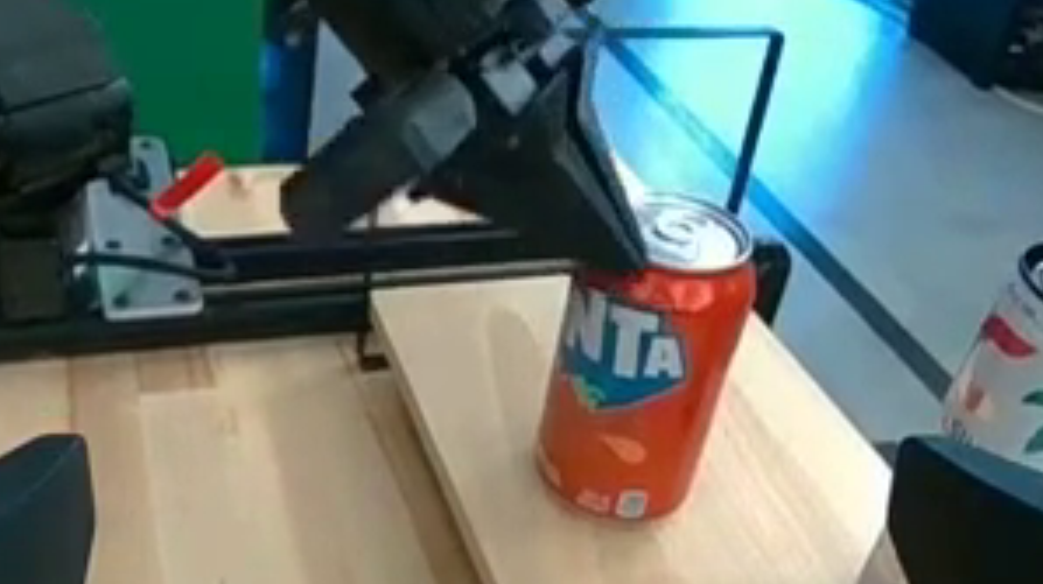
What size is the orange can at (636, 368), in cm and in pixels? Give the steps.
Physical size ~ 12.9 cm
Endpoints: (588, 513), (692, 201)
Size in the image = sqrt((692 - 588)**2 + (513 - 201)**2) = 329 px
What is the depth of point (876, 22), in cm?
370.1
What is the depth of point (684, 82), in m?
3.135
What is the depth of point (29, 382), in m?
0.561
